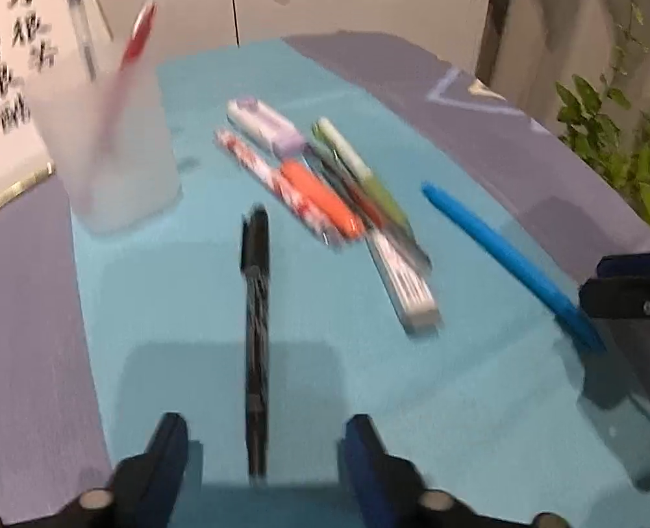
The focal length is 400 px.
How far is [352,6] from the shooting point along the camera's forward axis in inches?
23.97

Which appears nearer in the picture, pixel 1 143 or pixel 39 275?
pixel 39 275

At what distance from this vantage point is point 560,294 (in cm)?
18.6

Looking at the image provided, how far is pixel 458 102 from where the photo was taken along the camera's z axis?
1.112ft

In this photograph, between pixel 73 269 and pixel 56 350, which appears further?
pixel 73 269

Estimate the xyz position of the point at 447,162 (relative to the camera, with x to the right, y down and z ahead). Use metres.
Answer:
(0.088, -0.073, 0.269)

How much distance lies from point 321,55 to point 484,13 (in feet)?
1.908

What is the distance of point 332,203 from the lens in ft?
0.707

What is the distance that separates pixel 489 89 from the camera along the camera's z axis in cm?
37.2

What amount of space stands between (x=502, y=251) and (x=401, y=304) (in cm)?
7.6

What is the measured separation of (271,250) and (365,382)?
3.32 inches

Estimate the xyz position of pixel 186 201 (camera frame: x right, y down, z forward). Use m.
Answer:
(-0.081, -0.039, 0.227)

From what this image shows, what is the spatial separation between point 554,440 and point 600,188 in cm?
24.2

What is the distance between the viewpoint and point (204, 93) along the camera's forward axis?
1.067ft

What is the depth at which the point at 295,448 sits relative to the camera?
0.447ft

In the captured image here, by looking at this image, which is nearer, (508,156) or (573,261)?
(573,261)

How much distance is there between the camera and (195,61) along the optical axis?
384 mm

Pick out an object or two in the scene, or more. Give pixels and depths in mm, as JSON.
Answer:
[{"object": "black pen", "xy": [255, 322], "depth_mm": 166}, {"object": "teal cloth", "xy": [432, 419], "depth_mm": 147}, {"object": "cup", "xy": [114, 160], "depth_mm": 176}]
